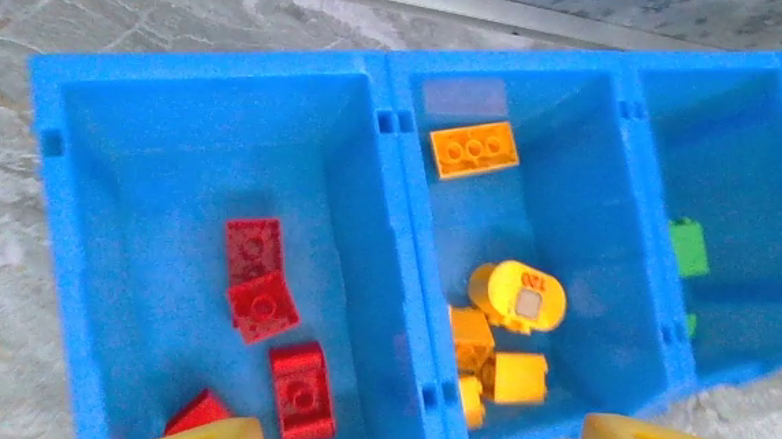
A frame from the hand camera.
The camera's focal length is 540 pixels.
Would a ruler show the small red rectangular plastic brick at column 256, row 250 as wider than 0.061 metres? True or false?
false
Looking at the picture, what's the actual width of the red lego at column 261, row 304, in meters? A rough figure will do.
0.03
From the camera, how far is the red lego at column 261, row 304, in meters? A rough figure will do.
0.30
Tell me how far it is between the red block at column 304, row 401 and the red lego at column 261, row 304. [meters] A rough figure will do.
0.07
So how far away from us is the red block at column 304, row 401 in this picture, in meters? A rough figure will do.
0.32
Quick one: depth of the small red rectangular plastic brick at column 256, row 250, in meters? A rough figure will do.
0.32
